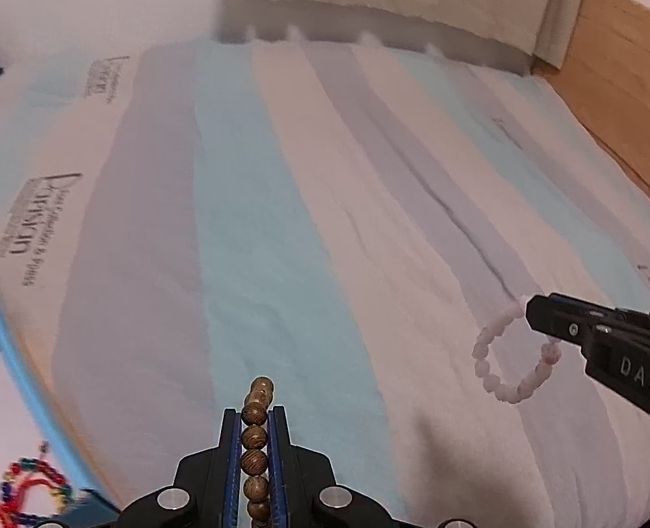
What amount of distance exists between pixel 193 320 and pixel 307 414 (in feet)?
0.460

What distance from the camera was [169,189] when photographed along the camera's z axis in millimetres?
519

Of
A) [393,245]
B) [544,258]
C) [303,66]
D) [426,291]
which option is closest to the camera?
[426,291]

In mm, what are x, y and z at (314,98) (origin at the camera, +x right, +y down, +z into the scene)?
(-10, -368, 837)

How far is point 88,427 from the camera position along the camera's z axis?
0.261 m

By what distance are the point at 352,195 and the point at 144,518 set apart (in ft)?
1.779

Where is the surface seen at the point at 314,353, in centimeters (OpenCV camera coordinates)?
(-0.9, 8.1, 35.9)

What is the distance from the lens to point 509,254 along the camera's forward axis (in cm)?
53.8

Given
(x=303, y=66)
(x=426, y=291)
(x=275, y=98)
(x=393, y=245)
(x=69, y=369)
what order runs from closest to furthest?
(x=69, y=369) → (x=426, y=291) → (x=393, y=245) → (x=275, y=98) → (x=303, y=66)

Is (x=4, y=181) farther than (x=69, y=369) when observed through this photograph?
Yes

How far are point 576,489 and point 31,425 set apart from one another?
1.705 ft

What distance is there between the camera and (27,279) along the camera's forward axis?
0.356 meters

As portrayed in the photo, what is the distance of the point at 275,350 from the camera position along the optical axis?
0.353 metres

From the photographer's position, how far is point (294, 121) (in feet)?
2.414

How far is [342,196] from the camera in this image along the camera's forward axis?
0.566m

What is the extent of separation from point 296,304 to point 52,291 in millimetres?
262

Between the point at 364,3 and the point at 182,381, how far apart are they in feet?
3.830

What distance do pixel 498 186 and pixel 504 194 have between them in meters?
0.024

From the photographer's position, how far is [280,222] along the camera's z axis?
0.494 m

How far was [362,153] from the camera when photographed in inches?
26.86

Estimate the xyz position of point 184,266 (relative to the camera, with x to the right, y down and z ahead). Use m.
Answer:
(-0.150, 0.001, 0.410)

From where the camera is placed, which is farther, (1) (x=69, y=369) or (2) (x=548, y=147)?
(2) (x=548, y=147)

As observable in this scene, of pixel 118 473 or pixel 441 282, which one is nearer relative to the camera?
pixel 118 473
